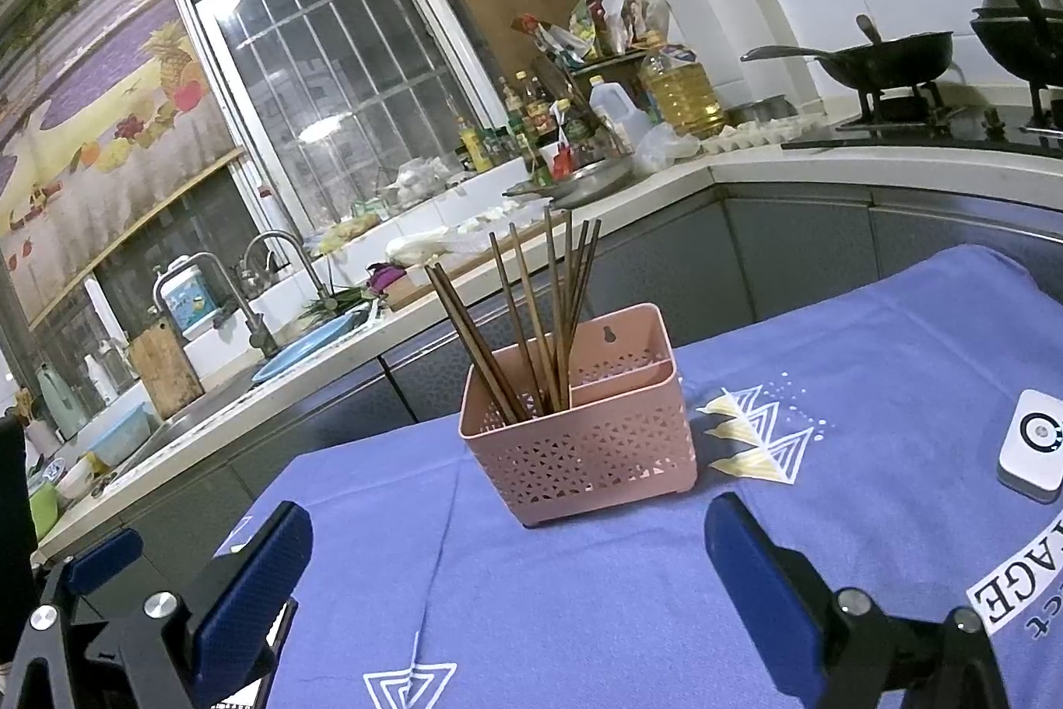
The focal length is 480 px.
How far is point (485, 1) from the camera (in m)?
1.158
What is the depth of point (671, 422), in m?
0.310
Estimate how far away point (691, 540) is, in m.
0.299
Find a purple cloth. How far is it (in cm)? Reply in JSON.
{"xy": [557, 686], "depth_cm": 24.8}
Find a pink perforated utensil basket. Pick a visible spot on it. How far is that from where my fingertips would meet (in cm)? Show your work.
Where the fingertips would meet: at (512, 503), depth ≈ 12.9 cm
Pink perforated utensil basket: at (622, 444), depth ≈ 32.5 cm
Forward = object depth - fingertip depth = 32.5 - 12.9 = 19.6 cm
Right of the fingertips ≈ 7.8 cm
Down from the fingertips ≈ 1.4 cm
Distance = sqrt(forward^2 + right^2 + down^2) = sqrt(19.6^2 + 7.8^2 + 1.4^2) = 21.1 cm
